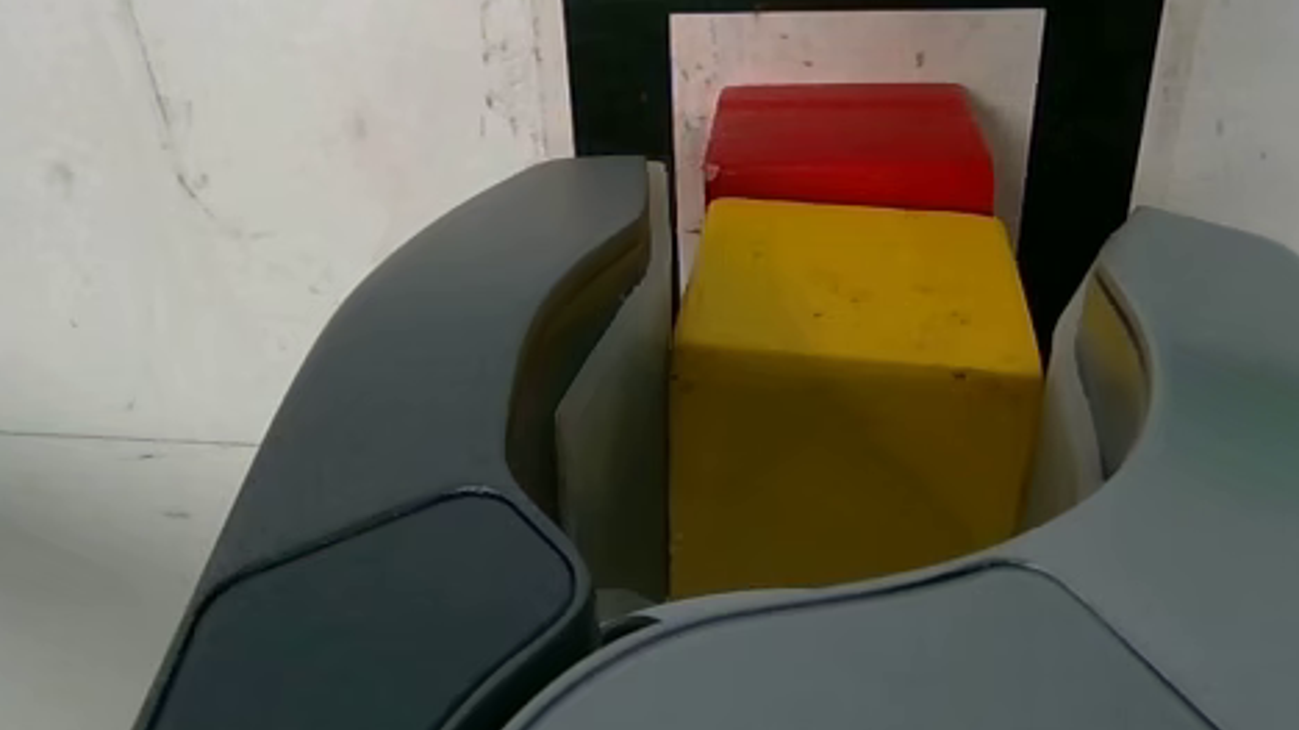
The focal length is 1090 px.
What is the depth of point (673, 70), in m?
0.18
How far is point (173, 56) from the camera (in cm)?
19.6
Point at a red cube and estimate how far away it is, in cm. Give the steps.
Position in the image: (850, 145)
Endpoints: (708, 136), (990, 151)
Span in pixels = √((990 - 708)² + (151 - 136)²) = 282 px
Actual span ≈ 4.1 cm
Distance = focal length · actual span / span in pixels = 1090 · 4.1 / 282 = 15.8 cm
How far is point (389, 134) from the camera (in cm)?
19.8
